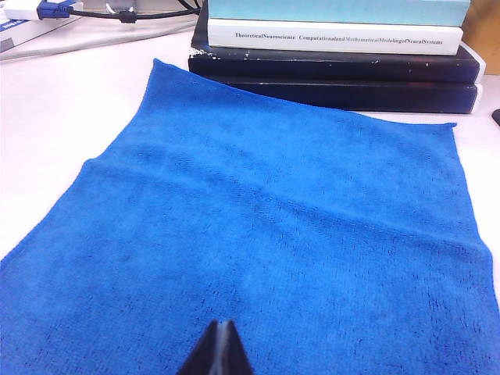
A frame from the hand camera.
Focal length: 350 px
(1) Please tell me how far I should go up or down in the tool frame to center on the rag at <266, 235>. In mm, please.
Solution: 78 mm down.
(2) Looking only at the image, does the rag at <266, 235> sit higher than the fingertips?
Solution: Yes.
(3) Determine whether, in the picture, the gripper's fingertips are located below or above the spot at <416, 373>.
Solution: Above.
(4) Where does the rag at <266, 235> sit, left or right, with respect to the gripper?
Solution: right
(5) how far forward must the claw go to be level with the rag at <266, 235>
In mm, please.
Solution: Approx. 133 mm.
